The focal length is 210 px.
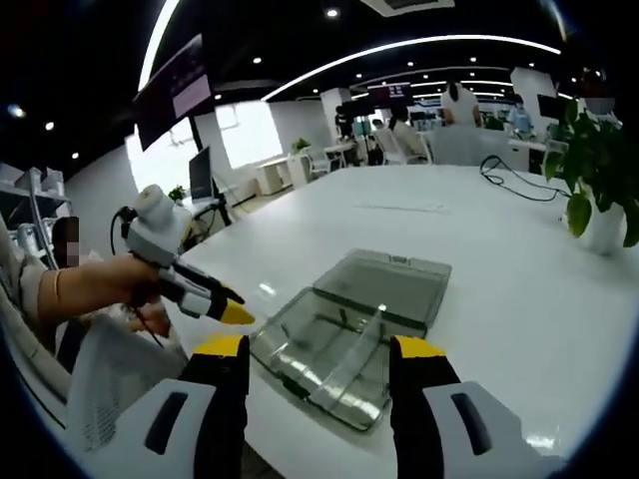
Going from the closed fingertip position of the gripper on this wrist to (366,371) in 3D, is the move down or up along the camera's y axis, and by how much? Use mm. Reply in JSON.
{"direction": "down", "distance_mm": 74}

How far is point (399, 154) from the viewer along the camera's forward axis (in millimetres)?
1885

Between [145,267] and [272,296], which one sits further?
[272,296]

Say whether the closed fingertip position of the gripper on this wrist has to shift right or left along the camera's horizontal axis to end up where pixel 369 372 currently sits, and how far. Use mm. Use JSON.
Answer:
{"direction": "right", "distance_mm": 49}

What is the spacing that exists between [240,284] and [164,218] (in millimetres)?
260

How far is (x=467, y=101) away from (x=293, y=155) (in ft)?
11.100

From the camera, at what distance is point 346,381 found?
185 millimetres

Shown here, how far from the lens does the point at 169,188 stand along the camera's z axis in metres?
3.553

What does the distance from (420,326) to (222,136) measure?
535.9 centimetres

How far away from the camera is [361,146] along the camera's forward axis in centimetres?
394.0

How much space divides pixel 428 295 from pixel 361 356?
10.8cm

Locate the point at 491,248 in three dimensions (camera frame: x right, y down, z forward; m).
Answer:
(0.310, 0.009, 0.289)

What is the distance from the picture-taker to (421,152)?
5.720 ft

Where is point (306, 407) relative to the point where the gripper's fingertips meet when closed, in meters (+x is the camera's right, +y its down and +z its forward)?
(-0.018, 0.106, 0.043)

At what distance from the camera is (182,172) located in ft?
12.030

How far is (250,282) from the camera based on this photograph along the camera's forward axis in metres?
0.403

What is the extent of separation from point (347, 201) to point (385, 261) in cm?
41.3

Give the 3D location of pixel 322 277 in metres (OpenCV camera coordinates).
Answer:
(0.004, 0.048, 0.298)

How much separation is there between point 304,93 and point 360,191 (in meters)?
6.024

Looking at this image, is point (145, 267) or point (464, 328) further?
point (464, 328)

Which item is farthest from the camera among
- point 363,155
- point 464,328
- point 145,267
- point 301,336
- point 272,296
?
point 363,155

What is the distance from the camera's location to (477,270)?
262 mm

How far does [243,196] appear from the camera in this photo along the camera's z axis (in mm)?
4770

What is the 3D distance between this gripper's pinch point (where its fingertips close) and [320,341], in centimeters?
13.2

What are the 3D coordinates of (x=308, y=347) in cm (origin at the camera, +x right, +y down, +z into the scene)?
(-1.5, 12.8, 24.0)

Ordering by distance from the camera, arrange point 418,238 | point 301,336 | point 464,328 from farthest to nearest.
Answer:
point 418,238 → point 301,336 → point 464,328

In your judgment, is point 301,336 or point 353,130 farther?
point 353,130
